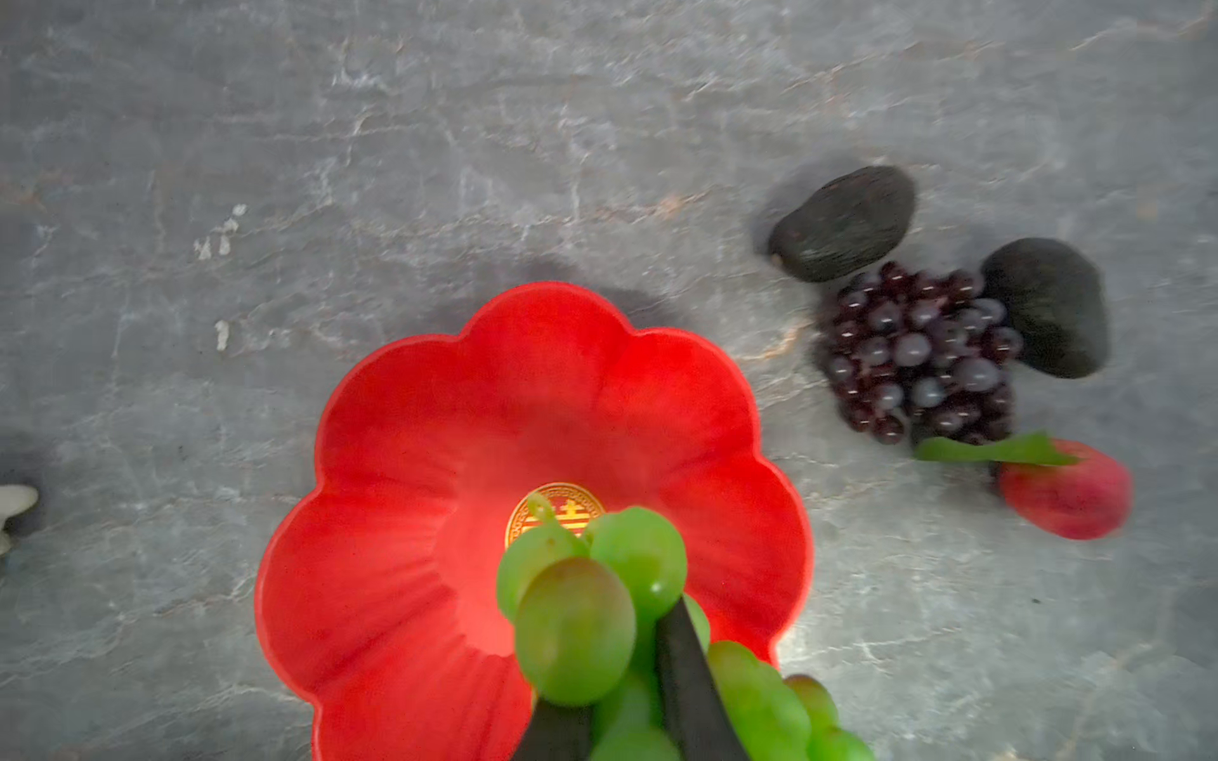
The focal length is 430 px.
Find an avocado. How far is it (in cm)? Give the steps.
Location: (845, 220)
Edges: (786, 273), (909, 176)
Span in pixels = √((909 - 786)² + (273 - 176)²) = 157 px
Real span ≈ 8.7 cm
Distance from the camera = focal length · real span / span in pixels = 430 · 8.7 / 157 = 23.8 cm
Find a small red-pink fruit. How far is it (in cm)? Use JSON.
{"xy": [1067, 489], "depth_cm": 24.7}
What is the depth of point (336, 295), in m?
0.250
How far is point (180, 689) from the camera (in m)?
0.222
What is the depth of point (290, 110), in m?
0.257
